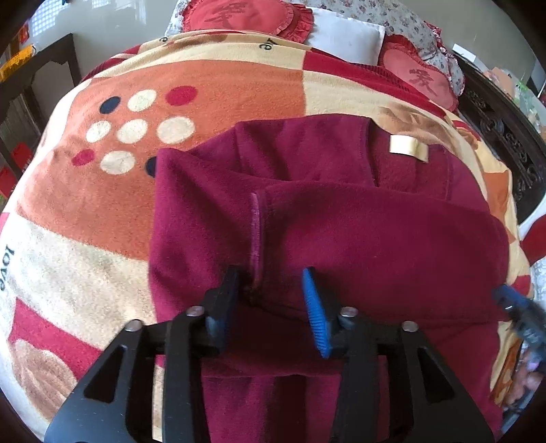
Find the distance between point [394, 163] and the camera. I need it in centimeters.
16.3

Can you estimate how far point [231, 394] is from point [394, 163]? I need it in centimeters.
21.7

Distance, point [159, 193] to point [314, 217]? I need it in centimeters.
10.2

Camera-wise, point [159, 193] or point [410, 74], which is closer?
point [159, 193]

